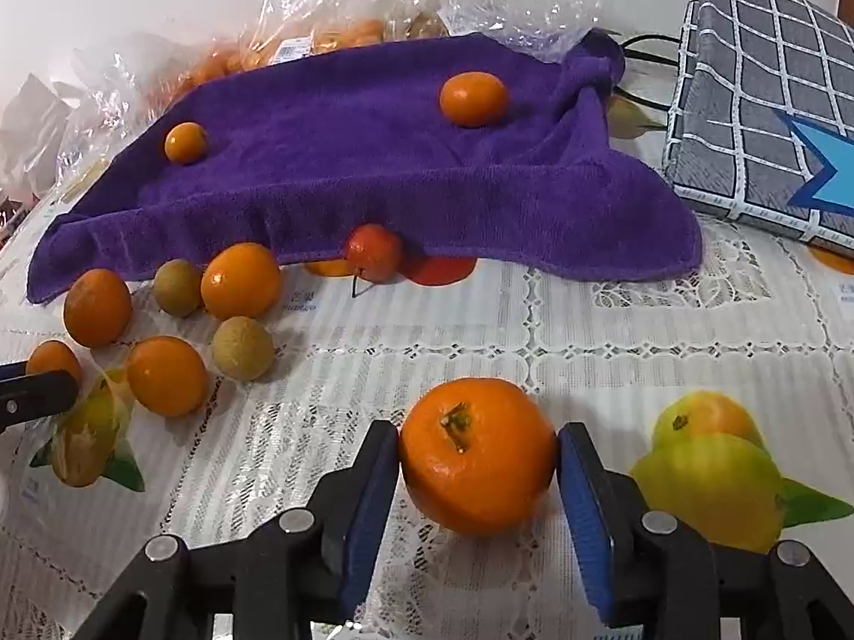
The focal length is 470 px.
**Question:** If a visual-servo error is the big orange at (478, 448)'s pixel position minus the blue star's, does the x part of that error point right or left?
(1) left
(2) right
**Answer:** 1

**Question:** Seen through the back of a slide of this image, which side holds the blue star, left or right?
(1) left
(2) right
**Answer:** 1

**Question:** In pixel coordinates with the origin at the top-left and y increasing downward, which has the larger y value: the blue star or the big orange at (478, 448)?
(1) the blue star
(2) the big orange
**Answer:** 2

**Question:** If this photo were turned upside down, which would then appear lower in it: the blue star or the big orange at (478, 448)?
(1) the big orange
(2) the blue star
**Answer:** 2

